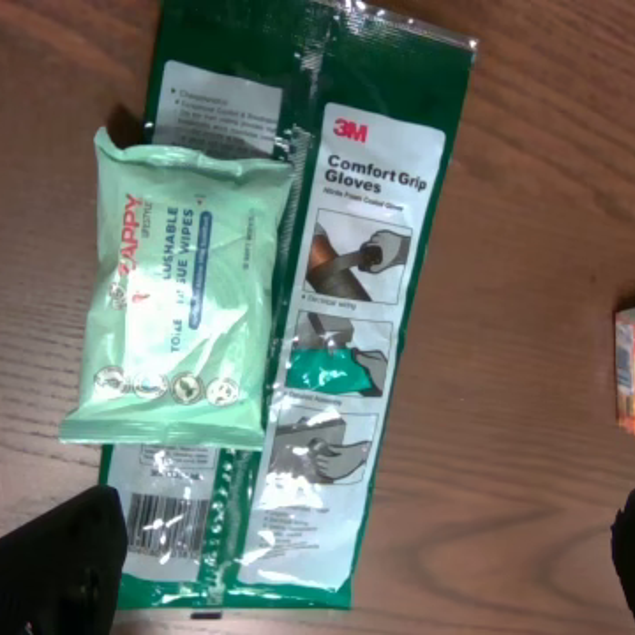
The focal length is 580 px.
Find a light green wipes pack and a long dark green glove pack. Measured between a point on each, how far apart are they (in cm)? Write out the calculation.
Light green wipes pack: pixel (191, 205), depth: about 22.4 cm
Long dark green glove pack: pixel (316, 85), depth: about 25.0 cm
Offset in the image plane: about 7.4 cm
Depth offset = 25.0 - 22.4 = 2.6 cm
Total distance = sqrt(offset in the image plane^2 + depth offset^2) = sqrt(7.4^2 + 2.6^2) = 7.8 cm
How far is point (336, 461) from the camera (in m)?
0.287
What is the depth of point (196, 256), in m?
0.229
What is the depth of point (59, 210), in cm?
24.3
